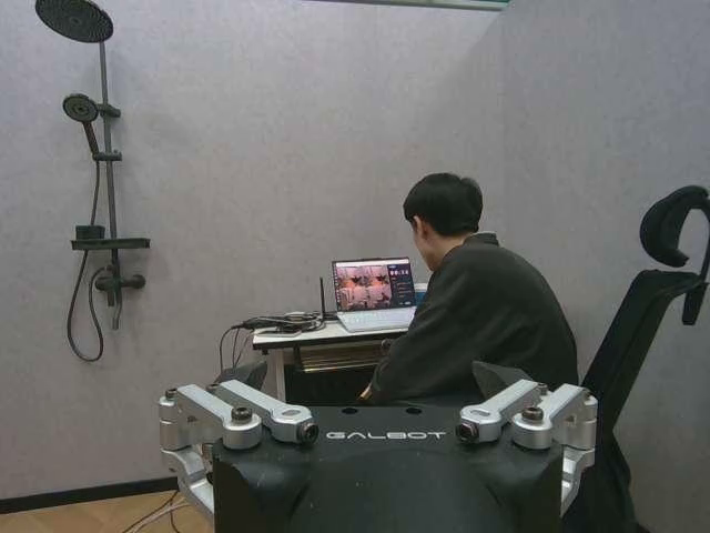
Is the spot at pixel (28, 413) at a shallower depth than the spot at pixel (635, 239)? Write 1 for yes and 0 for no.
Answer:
0
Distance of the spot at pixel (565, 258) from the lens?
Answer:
The depth is 1.72 m.
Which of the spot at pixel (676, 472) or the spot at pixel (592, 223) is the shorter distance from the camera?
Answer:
the spot at pixel (676, 472)
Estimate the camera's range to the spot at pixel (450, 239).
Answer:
About 1.10 m from the camera.
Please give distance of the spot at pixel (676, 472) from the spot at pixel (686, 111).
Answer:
I get 1.06 m.
